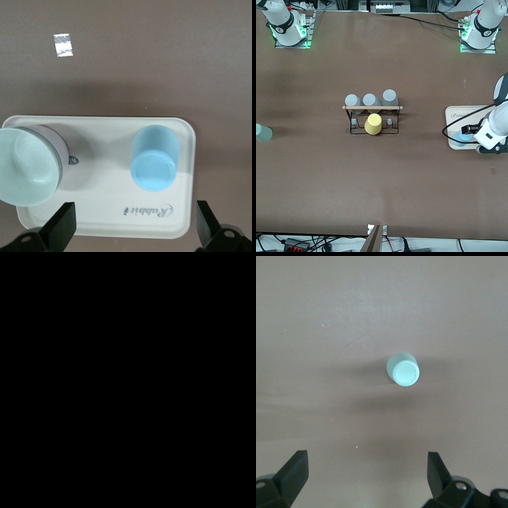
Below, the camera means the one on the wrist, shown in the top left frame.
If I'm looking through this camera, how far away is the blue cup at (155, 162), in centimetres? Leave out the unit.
24
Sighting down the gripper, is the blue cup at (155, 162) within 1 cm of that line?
No.
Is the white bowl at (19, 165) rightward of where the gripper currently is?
No.
